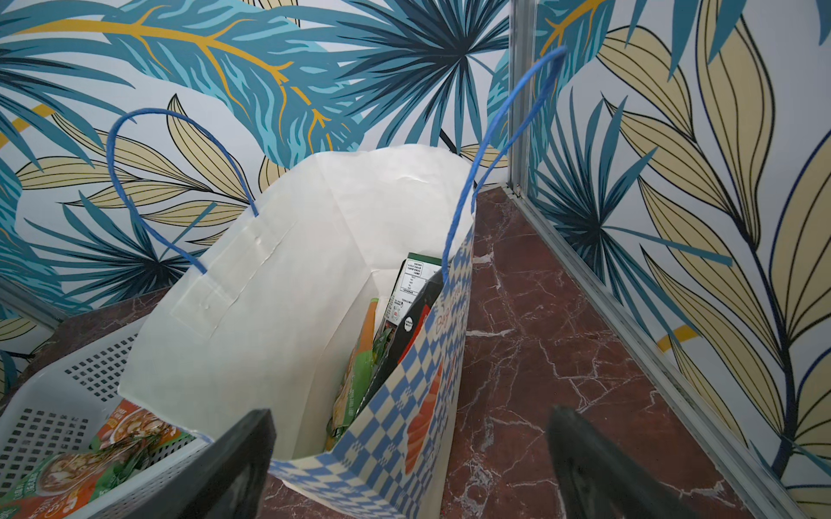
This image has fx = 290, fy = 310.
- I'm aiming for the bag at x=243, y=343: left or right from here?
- My answer: left.
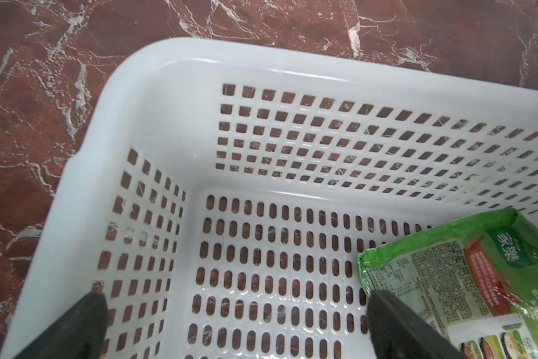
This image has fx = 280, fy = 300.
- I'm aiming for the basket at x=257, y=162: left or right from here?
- My answer: right.
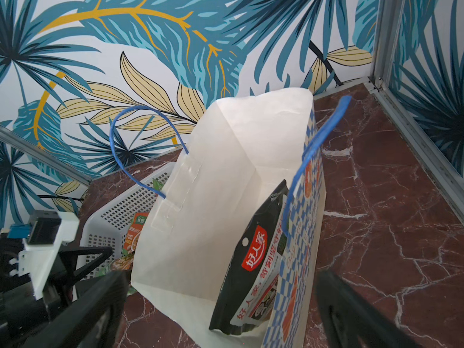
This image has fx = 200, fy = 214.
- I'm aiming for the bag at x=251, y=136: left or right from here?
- My answer: right.
